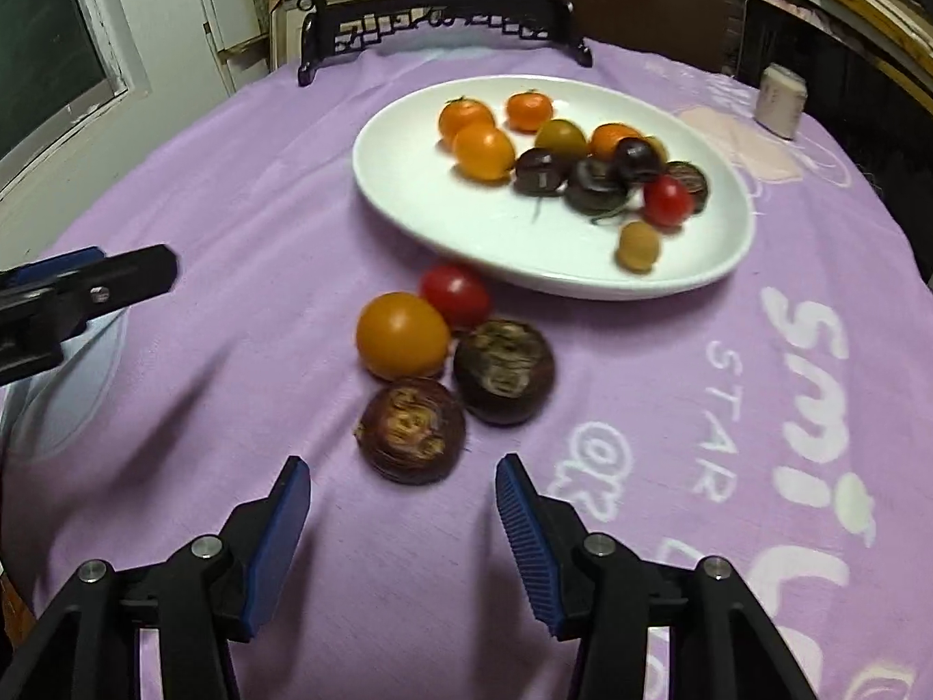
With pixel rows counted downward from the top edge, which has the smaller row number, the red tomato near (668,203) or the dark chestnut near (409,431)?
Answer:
the red tomato
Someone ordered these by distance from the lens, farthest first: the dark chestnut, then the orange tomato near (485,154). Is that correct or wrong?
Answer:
wrong
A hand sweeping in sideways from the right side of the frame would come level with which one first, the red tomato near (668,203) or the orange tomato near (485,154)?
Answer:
the red tomato
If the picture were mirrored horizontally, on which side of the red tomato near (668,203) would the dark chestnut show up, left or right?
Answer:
right
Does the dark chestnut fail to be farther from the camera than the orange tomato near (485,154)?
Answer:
yes
